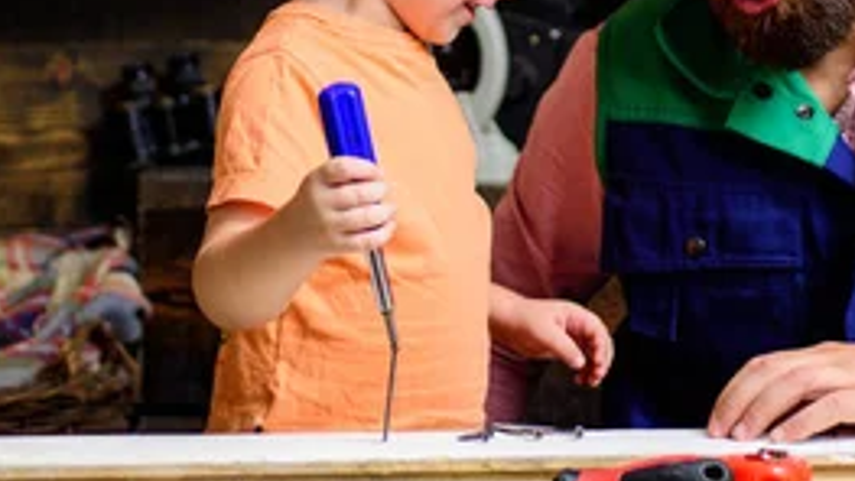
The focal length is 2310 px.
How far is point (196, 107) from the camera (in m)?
4.39
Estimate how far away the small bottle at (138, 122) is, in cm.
443.0
